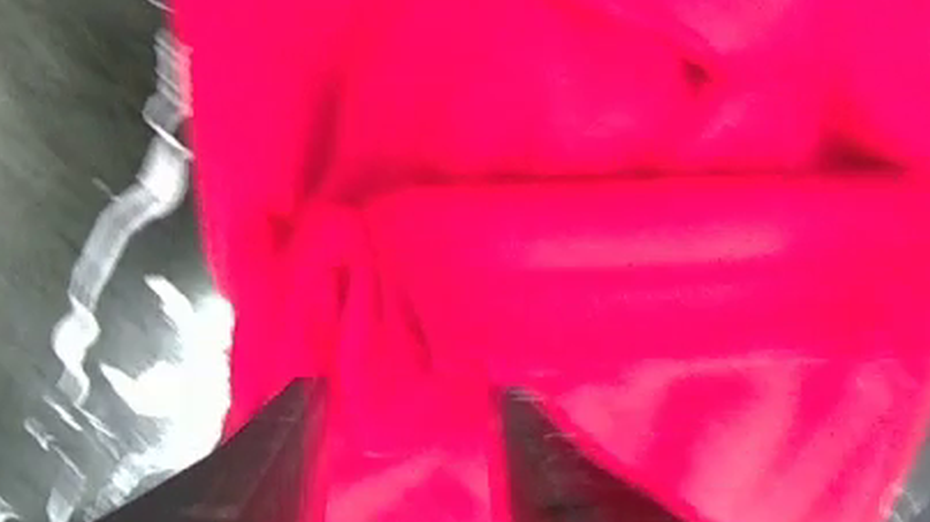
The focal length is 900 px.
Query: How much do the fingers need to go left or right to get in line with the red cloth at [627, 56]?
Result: 4.4cm right
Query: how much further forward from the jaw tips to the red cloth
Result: 7.3cm
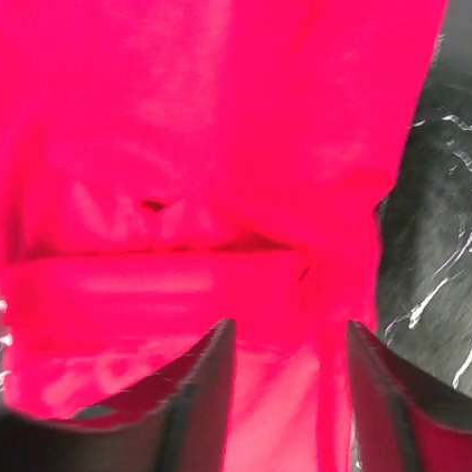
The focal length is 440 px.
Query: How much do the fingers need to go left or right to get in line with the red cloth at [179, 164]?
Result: 4.8cm left
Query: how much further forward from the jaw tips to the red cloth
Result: 7.7cm
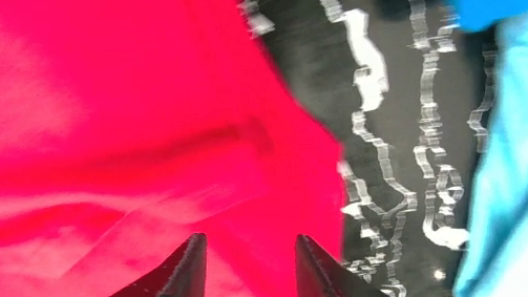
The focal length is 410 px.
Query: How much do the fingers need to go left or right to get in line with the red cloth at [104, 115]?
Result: 7.4cm left
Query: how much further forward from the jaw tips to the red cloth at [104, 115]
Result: 8.3cm
